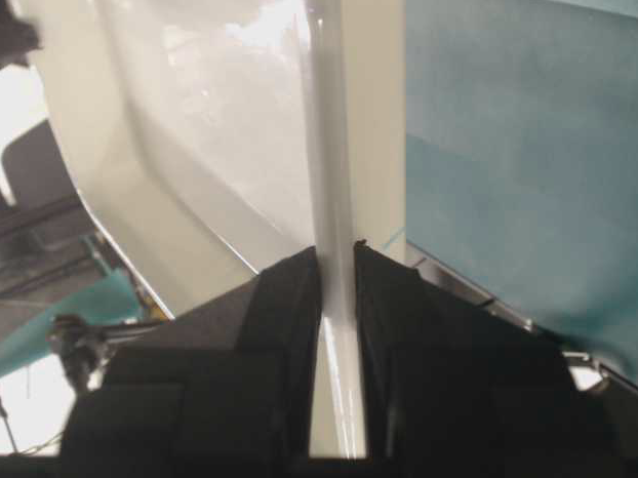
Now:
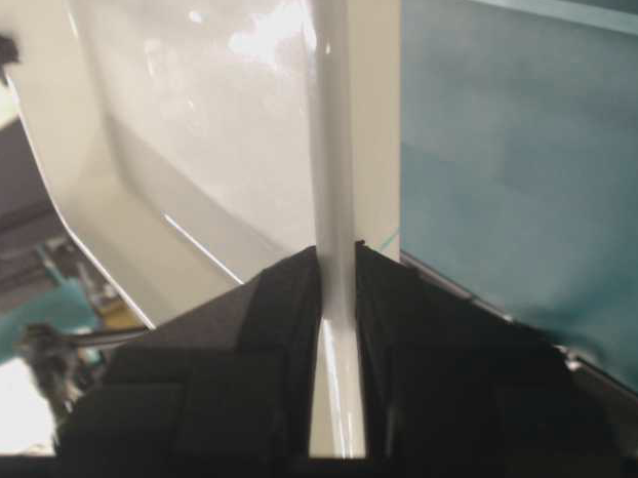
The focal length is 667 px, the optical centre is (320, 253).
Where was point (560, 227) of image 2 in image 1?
[578, 228]
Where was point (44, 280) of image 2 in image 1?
[93, 271]
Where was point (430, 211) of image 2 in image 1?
[446, 210]
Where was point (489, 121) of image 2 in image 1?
[502, 116]
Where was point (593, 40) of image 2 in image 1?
[606, 28]
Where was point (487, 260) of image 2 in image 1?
[505, 261]
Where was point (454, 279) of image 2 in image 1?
[473, 280]
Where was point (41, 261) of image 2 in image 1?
[89, 252]
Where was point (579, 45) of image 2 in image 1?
[591, 33]
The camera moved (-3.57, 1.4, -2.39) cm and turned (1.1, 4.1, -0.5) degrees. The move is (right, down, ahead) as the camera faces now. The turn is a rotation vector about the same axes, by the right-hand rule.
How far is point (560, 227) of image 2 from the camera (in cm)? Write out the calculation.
Match in image 1: (578, 228)
Lens distortion: small
Corrected for the turn = (578, 228) rotated by (-1.1, -4.1, 0.5) degrees = (525, 243)
Parallax in x = 525 - 560 = -35 px
Pixels from centre = 525 - 320 = 205 px
Depth = (focal length · move right - pixels from centre · move ahead) / parallax = (667 · (-3.57) - 205 · (-2.39)) / (-35) = (-2381.19 - (-489.95)) / (-35) = -1891.24 / (-35) = 54.0 cm
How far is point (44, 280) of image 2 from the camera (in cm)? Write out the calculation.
Match in image 1: (93, 271)
Lens distortion: small
Corrected for the turn = (93, 271) rotated by (-1.1, -4.1, 0.5) degrees = (38, 282)
Parallax in x = 38 - 44 = -6 px, too small to triangulate
Estimated depth ≈ 491.4 cm
